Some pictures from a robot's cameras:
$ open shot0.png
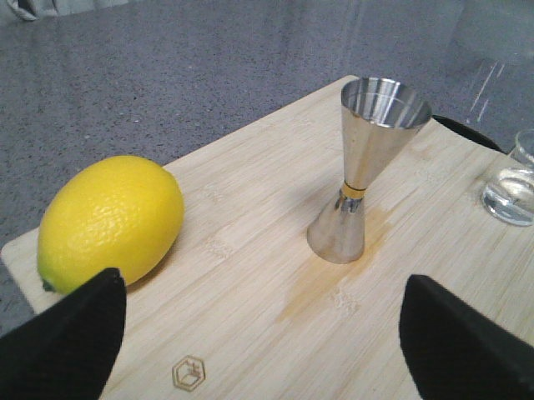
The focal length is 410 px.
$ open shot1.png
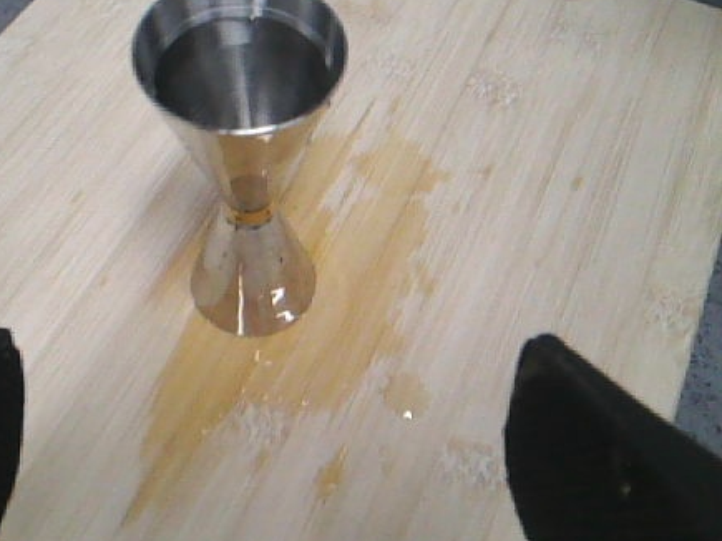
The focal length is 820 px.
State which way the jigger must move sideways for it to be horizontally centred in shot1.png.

right

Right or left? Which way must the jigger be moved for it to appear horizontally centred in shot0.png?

left

